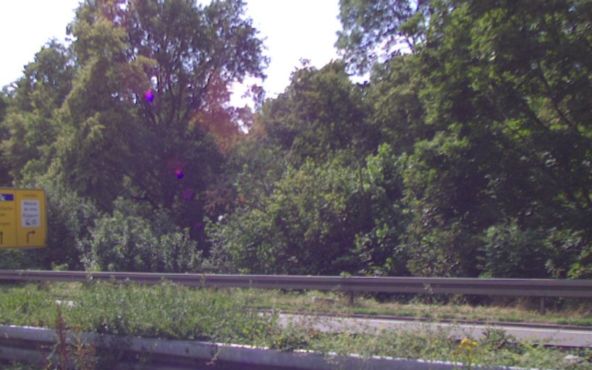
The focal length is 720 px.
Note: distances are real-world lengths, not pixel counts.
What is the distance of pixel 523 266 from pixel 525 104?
3.95 metres

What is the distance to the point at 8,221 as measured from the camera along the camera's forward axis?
85.9 ft

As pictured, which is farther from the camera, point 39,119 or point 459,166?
point 39,119

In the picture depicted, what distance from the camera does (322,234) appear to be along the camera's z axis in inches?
803

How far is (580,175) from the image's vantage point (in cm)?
1615

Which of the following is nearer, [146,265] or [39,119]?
[146,265]

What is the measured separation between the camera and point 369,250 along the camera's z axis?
20.7 metres

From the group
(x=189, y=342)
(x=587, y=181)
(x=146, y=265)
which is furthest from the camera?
(x=146, y=265)

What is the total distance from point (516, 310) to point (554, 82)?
19.7 ft

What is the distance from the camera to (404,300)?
19114 mm

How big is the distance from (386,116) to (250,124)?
2459cm

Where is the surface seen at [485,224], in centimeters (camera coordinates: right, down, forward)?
(446, 93, 1787)

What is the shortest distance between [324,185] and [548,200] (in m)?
6.67

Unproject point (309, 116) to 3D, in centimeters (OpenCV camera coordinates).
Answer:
(71, -403, 4539)

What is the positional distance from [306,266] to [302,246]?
73cm

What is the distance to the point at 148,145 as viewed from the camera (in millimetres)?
36123

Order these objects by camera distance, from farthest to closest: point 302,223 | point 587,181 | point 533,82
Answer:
point 302,223
point 587,181
point 533,82

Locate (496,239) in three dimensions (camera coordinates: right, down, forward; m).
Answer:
(4.21, 1.15, 15.94)

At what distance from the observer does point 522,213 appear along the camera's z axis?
18.0 m

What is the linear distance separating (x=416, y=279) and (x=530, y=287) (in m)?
3.99

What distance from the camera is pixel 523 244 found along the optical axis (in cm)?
1556

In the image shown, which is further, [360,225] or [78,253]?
[78,253]

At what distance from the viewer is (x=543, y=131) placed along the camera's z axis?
60.9 feet
